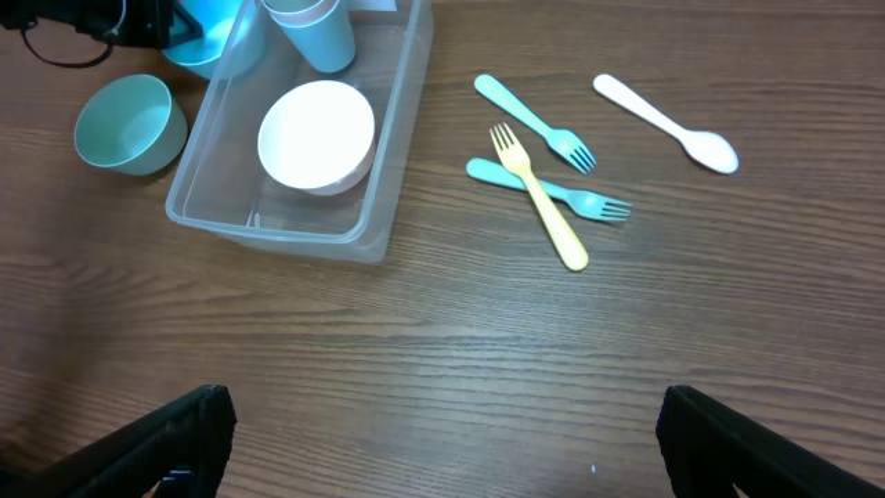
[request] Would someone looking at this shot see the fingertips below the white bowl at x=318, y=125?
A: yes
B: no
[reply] A
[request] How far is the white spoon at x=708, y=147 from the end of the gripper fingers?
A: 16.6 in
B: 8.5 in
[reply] A
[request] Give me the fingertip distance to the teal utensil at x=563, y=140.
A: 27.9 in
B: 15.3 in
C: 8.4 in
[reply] B
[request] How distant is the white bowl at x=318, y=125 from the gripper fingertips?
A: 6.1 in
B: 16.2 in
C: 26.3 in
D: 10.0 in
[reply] B
